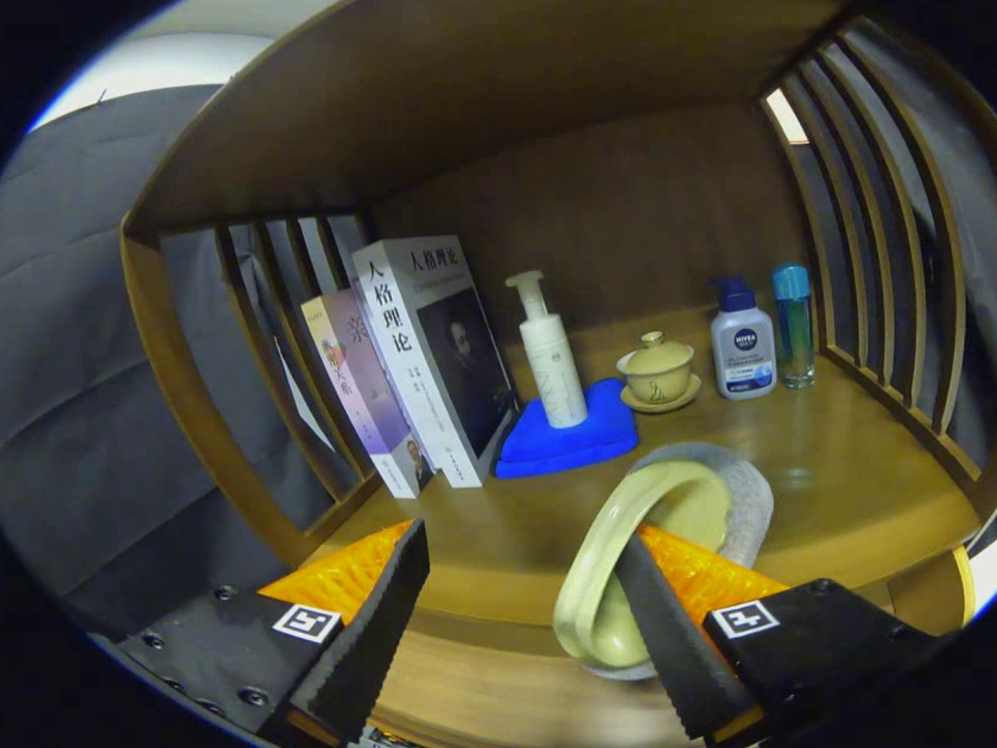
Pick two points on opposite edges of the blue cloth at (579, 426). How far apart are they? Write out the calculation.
True size ~ 13.2 cm
Endpoints: (501, 450), (631, 411)
Size in the image = sqrt((631 - 501)**2 + (450 - 411)**2) = 136 px
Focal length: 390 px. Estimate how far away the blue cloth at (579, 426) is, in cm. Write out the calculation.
Distance = focal length * true size / size in the image = 390 * 13.2 / 136 = 37.9 cm
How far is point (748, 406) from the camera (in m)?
0.342
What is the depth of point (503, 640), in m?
0.180
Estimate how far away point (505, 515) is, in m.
0.301
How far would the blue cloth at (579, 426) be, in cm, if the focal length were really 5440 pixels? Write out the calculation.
Distance = focal length * true size / size in the image = 5440 * 13.2 / 136 = 528.0 cm
